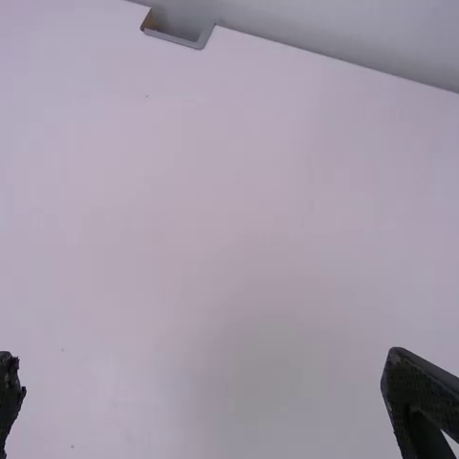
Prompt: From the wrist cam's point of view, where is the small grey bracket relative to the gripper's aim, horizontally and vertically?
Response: Approximately 4.6 cm to the left and 9.4 cm up.

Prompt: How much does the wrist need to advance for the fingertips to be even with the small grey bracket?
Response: Close to 33.2 cm.

